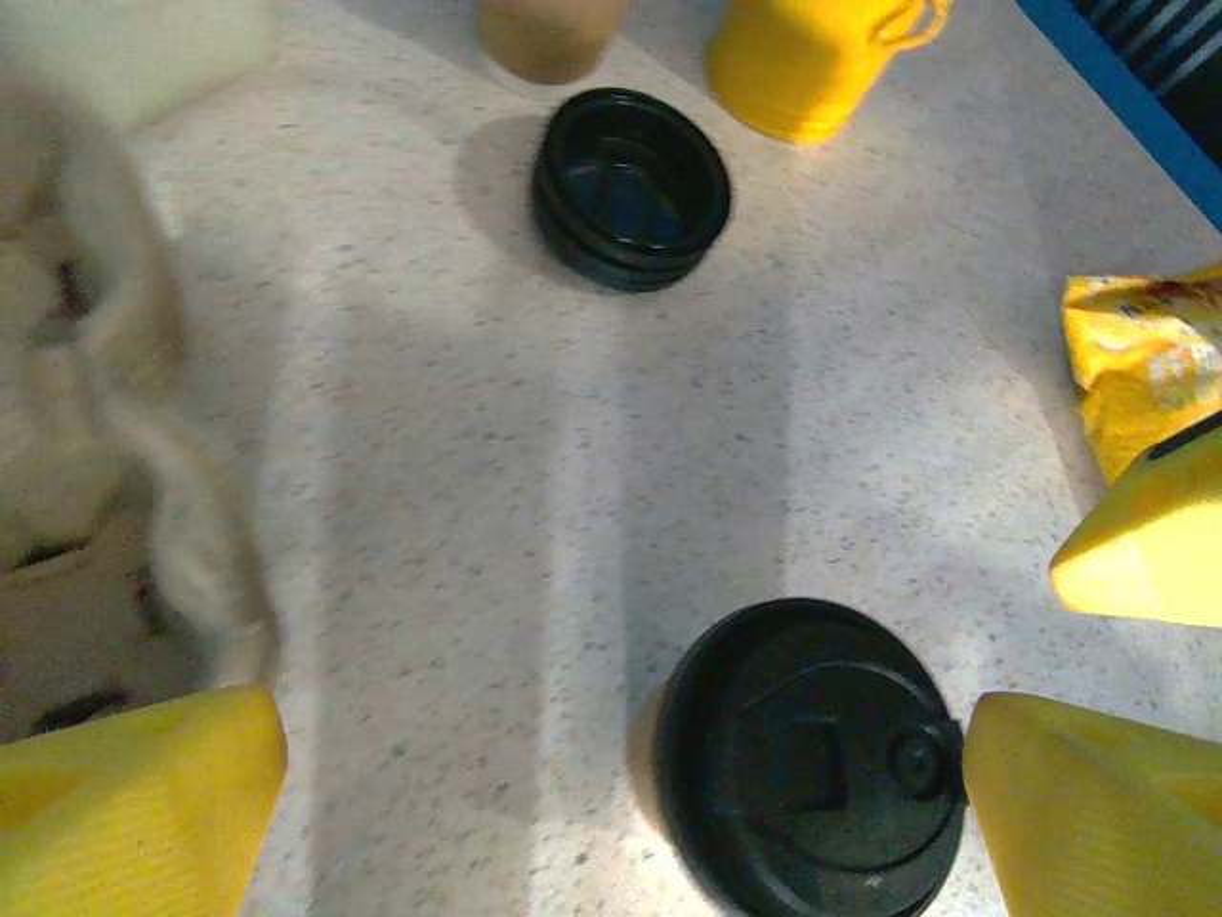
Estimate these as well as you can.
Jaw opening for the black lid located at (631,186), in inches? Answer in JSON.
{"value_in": 3.3}
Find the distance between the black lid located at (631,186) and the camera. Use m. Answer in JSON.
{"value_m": 0.341}
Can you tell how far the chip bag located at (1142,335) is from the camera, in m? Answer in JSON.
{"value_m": 0.353}
